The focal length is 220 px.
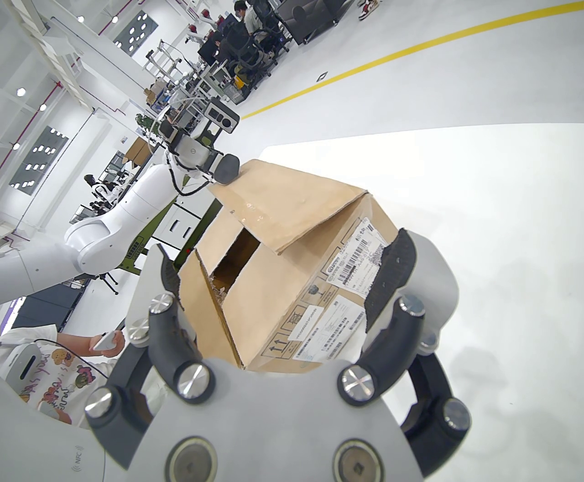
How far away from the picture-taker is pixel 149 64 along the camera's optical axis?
194.31 inches

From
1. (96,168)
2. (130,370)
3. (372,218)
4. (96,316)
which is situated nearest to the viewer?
(130,370)

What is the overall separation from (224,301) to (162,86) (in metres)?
6.034

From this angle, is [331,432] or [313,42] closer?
[331,432]

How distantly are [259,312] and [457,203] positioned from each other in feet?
1.039

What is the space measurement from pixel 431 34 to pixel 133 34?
256.05 inches

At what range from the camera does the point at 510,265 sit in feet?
0.761

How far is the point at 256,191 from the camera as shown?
0.346m

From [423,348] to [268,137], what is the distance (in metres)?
2.880

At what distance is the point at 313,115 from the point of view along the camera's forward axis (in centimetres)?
218.8

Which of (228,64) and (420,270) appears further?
(228,64)

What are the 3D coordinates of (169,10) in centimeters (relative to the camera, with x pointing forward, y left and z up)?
(474.4, 276.7, 530.1)

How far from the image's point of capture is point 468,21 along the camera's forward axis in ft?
4.243

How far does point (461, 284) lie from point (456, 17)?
7.433 ft

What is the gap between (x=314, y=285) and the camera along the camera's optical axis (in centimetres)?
24.1

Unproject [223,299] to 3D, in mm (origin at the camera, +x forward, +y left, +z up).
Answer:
(332, 94, -103)

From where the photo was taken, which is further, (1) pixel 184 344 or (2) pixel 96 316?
(2) pixel 96 316

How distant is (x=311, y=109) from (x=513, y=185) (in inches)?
92.93

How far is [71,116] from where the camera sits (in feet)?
15.688

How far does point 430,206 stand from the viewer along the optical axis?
32.8 centimetres

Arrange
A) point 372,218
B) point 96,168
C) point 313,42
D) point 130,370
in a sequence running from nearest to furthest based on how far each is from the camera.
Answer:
point 130,370, point 372,218, point 313,42, point 96,168

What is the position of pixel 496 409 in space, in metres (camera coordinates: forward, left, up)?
(0.189, -0.213, -0.178)

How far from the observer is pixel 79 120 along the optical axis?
15.965 ft
